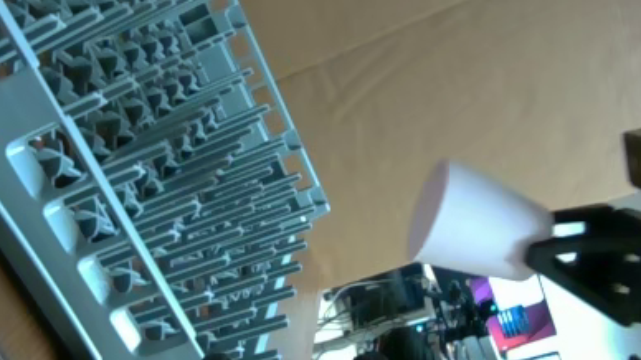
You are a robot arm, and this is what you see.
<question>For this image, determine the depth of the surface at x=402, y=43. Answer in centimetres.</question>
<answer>89 centimetres.</answer>
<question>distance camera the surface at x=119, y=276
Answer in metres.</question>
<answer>0.33 metres.</answer>
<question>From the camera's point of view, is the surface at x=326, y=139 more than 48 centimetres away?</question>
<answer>Yes.</answer>
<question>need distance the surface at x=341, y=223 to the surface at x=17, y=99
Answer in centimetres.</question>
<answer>75 centimetres.</answer>
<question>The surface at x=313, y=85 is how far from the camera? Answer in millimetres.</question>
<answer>923 millimetres.</answer>
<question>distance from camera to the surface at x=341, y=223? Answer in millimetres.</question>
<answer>992 millimetres.</answer>
